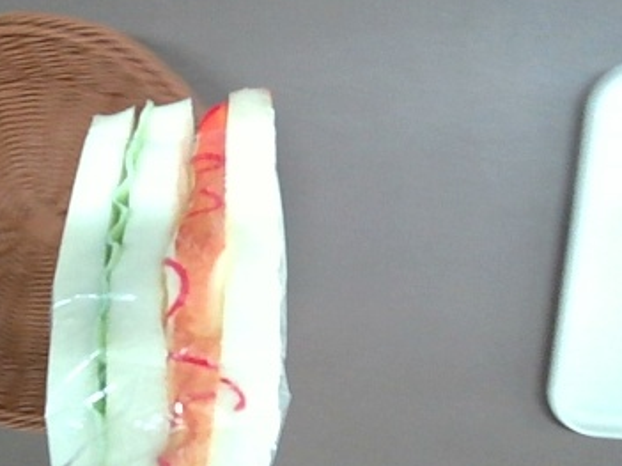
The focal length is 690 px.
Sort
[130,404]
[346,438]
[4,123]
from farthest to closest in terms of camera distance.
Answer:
[346,438]
[4,123]
[130,404]

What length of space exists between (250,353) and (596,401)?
1.540ft

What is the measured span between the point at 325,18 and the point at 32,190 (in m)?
0.246

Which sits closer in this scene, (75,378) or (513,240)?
(75,378)

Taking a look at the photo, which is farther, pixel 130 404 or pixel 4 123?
pixel 4 123

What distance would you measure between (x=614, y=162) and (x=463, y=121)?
0.106m

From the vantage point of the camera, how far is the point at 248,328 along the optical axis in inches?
5.19

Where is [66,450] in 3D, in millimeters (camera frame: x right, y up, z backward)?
(-45, -40, -120)

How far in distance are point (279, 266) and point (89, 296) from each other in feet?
0.130

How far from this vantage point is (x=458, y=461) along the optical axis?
1.769ft

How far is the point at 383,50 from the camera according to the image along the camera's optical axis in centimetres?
50.3

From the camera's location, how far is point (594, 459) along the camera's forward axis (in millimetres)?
540

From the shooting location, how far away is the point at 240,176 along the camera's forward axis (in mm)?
157

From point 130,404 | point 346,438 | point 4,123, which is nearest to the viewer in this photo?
point 130,404

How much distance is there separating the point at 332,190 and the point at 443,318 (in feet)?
0.414

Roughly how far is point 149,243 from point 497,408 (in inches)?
17.62

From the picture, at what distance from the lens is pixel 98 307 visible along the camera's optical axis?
0.134 meters

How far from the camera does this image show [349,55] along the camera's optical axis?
503 mm

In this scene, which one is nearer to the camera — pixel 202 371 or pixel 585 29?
pixel 202 371

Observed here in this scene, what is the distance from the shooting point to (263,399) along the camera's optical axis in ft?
0.412

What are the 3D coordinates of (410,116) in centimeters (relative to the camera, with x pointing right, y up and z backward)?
(6.9, 8.2, -50.9)

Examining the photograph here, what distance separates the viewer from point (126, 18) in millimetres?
496

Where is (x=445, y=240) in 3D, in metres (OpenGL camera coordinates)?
(0.096, -0.006, -0.519)
